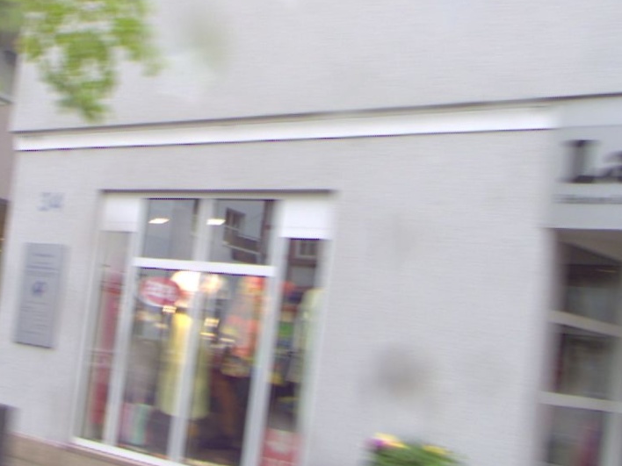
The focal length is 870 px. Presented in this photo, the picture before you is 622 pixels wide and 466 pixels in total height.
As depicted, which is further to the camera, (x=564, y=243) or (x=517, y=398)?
(x=564, y=243)

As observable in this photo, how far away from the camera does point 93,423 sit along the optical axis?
743cm

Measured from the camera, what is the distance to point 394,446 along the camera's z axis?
5.21m

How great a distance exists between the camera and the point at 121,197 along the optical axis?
742 centimetres

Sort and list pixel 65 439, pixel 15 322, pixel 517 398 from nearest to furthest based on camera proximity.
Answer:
pixel 517 398 < pixel 65 439 < pixel 15 322

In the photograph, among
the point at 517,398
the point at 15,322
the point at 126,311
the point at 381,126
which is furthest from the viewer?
the point at 126,311

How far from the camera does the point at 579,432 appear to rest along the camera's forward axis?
277 inches

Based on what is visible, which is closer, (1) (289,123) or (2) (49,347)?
(1) (289,123)

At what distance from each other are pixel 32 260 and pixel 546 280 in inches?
178

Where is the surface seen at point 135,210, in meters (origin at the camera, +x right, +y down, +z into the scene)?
(-1.50, -0.19, 7.32)

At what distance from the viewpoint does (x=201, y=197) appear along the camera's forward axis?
697 centimetres

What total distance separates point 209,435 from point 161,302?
3.51 meters

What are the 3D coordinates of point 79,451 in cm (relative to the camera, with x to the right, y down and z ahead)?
(-196, 178, 704)

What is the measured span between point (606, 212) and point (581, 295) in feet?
30.0

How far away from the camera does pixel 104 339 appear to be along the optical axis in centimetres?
758

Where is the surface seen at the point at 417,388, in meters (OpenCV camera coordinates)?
(0.67, 0.97, 5.73)

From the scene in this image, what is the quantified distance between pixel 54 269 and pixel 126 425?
1497 mm

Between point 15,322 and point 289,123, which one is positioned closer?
point 289,123

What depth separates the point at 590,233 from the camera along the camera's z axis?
17.9 feet

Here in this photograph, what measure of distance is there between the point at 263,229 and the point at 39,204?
4.00 m

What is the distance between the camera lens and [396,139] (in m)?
6.14

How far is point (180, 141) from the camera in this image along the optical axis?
7.08 metres

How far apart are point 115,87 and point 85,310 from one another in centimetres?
273
